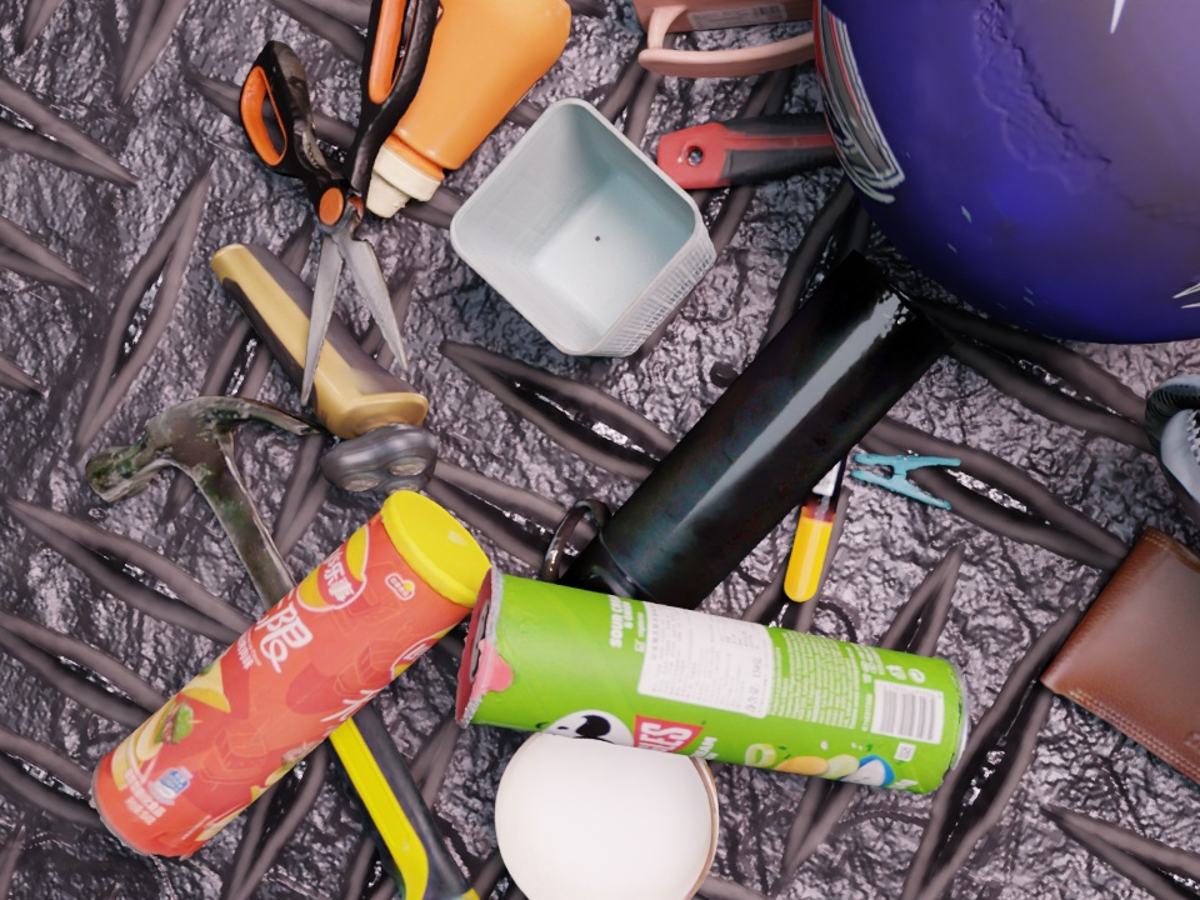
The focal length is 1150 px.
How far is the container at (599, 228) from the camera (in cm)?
56.5
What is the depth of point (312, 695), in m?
0.54
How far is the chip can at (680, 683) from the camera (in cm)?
54.4
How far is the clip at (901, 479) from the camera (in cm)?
60.0
